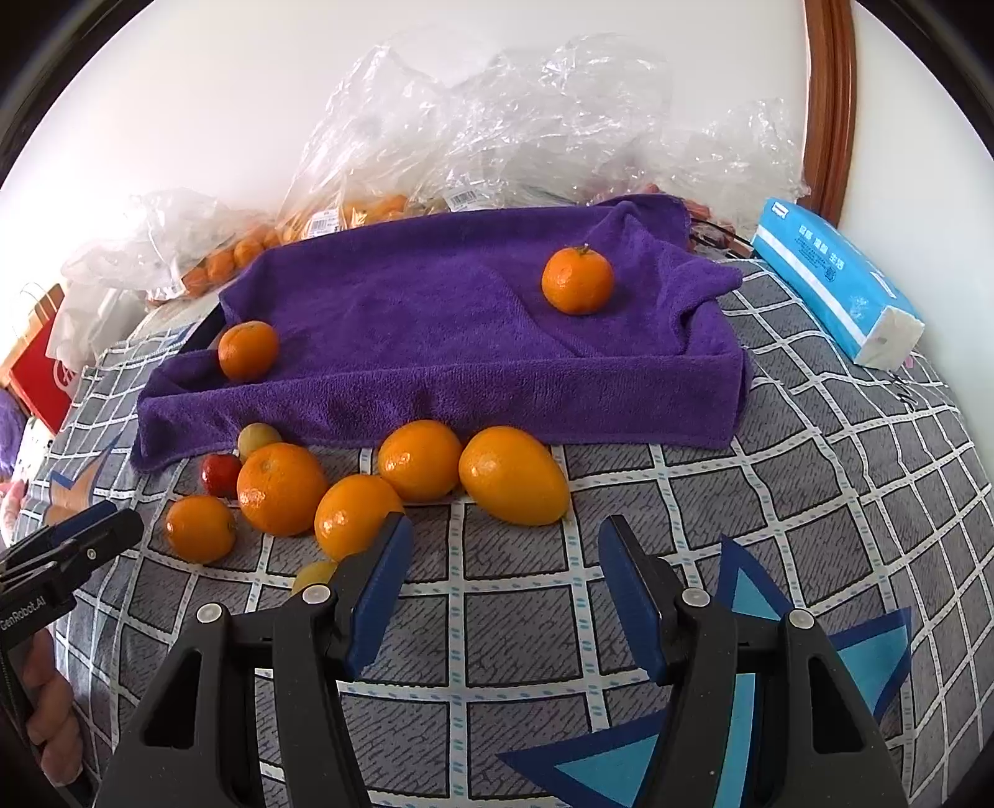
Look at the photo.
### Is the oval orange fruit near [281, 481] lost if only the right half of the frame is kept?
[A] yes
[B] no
[A]

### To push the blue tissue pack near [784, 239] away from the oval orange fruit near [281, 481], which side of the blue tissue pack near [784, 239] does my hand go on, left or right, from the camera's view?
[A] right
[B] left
[B]

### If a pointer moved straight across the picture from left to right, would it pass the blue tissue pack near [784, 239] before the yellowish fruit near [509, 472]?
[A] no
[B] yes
[A]

